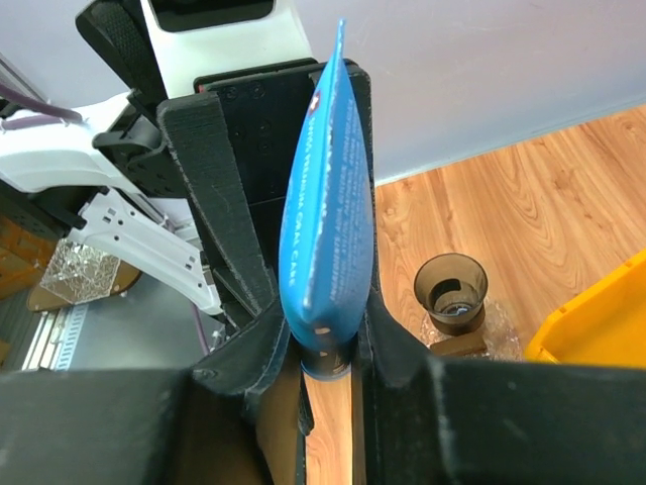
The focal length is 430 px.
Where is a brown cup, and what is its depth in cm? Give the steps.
Pixel: (452, 283)
Opposite edges: (433, 258), (478, 326)
Size in pixels = sqrt((478 - 433)^2 + (326 - 258)^2) = 82 px
Real size ≈ 9.5 cm
Distance = focal length * real size / size in pixels = 430 * 9.5 / 82 = 49.8 cm
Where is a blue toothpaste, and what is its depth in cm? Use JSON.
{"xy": [327, 219], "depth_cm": 9.1}
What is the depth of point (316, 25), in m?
0.61
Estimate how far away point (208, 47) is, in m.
0.16
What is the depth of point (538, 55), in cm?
66.2
